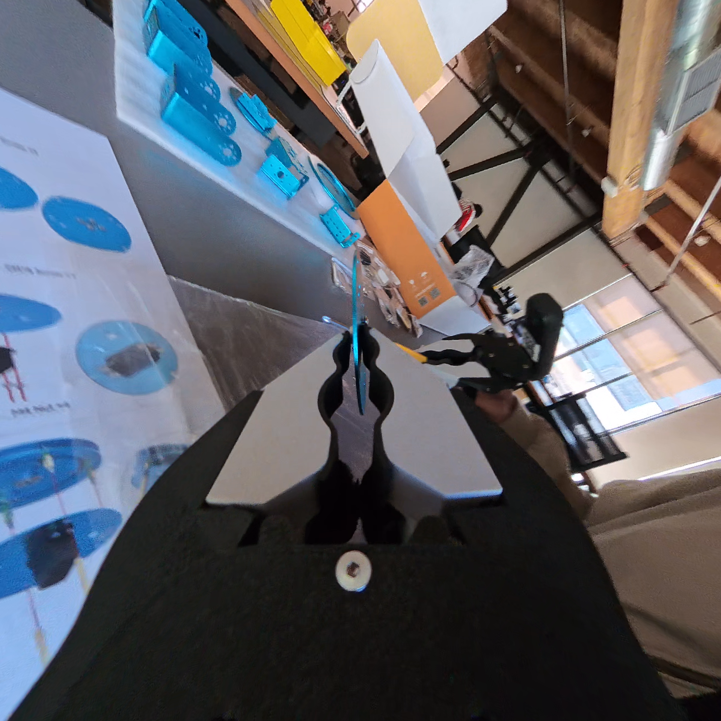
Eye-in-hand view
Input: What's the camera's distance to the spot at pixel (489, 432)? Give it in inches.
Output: 3.2 inches
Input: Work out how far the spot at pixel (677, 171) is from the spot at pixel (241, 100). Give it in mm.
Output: 5639 millimetres
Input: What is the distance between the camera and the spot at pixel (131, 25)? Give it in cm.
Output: 29.0 centimetres
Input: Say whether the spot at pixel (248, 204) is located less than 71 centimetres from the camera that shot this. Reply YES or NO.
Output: YES
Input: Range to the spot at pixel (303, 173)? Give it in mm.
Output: 387 millimetres
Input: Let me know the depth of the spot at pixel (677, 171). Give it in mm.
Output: 3740 millimetres
